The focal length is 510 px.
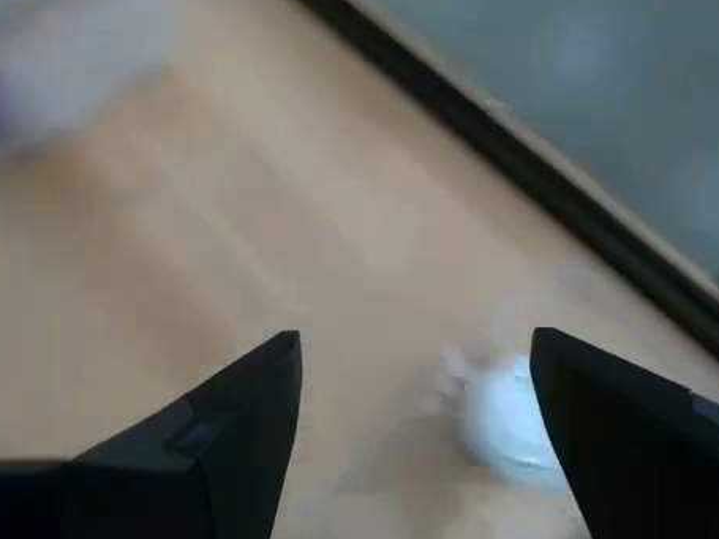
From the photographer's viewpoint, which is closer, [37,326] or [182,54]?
[37,326]

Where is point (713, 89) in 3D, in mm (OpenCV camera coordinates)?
(968, -492, 1365)

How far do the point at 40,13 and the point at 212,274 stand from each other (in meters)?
0.269

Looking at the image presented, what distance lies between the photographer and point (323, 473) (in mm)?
296

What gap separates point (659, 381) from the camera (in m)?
0.078

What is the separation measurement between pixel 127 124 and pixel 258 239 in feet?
0.469

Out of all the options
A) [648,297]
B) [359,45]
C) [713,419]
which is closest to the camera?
[713,419]

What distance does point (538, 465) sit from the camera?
25.6cm

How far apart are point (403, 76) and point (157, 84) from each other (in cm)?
18.8

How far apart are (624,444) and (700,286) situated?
278mm

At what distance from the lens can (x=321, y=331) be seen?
0.320 meters

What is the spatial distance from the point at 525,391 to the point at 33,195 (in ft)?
1.180

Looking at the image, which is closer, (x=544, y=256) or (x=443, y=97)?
(x=544, y=256)

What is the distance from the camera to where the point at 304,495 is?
29.4 cm

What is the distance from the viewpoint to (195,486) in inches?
2.32

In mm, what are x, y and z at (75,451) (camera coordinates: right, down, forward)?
(-175, 112, 313)

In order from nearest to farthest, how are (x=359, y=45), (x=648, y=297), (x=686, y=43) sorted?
(x=648, y=297) < (x=359, y=45) < (x=686, y=43)

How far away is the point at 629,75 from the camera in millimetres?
1384

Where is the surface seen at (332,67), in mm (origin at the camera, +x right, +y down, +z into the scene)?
(-20, -151, 377)

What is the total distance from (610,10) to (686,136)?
1.479ft

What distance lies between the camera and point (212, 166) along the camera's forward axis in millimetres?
362

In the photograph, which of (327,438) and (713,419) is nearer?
(713,419)

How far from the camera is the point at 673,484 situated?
2.44 inches
